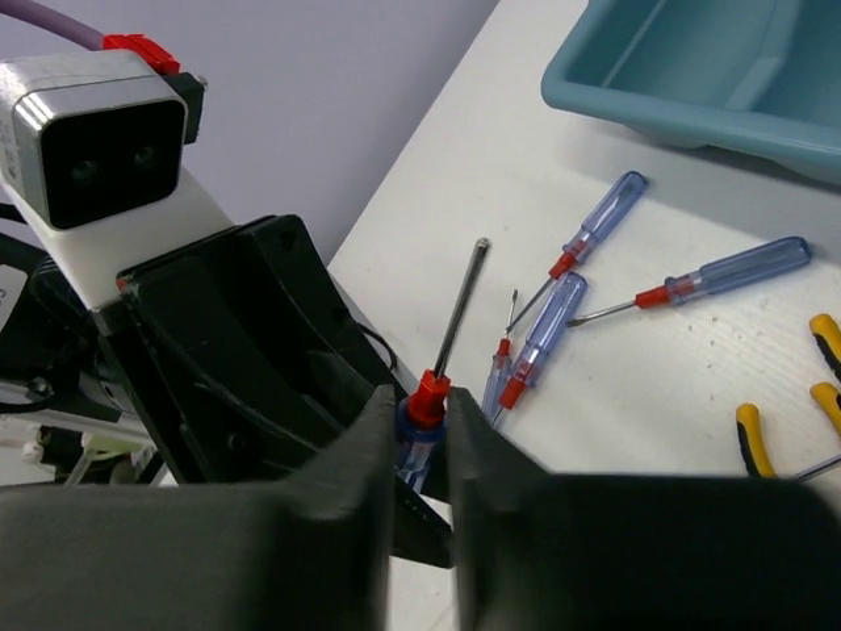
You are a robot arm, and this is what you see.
### Relative to the gripper, how far over to the left or right is the blue-and-red screwdriver at 632,184? In inches, please. Answer in JSON. Use signs: + is right.
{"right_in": 6.4}

### Which one are the fingertips closer to: the blue screwdriver at 778,257 or the pliers? Answer in JSON.
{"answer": "pliers"}

### Depth estimate for the blue-and-red screwdriver at 632,184, please. In inches, please. Answer in JSON.
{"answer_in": 15.6}

